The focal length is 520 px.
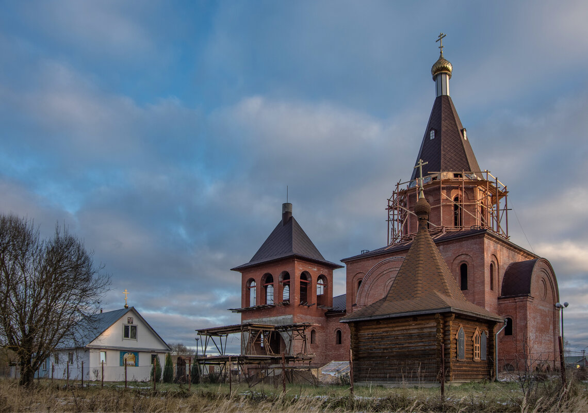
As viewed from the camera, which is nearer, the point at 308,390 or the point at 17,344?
the point at 308,390

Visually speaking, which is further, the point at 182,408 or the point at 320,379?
the point at 320,379

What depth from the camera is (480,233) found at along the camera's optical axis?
21781mm

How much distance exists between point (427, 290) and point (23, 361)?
13.8 m

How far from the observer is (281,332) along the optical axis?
27.4m

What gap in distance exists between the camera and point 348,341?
88.6 feet

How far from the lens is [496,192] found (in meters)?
25.9

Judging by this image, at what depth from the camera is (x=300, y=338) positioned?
2733 centimetres

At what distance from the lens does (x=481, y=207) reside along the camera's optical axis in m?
26.2

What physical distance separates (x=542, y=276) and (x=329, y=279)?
1169 cm

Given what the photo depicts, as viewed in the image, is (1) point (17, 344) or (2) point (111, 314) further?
(2) point (111, 314)

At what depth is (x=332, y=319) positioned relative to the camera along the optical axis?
28500 millimetres

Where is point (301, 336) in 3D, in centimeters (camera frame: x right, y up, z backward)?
(38, -668, -2658)

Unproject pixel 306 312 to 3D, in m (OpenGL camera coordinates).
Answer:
(0.65, -5.73, -27.98)

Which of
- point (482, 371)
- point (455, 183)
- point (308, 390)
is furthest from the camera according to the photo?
point (455, 183)

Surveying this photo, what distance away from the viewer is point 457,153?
2705 cm

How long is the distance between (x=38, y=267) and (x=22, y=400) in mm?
8471

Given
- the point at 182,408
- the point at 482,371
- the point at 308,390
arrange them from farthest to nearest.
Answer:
the point at 482,371
the point at 308,390
the point at 182,408

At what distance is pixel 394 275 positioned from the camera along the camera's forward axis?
24969mm

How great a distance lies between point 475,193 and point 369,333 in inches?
479

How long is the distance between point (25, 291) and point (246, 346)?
968cm

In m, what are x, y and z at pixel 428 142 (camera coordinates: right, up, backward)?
(7.34, 3.52, -28.38)

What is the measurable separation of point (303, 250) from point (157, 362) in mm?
9679
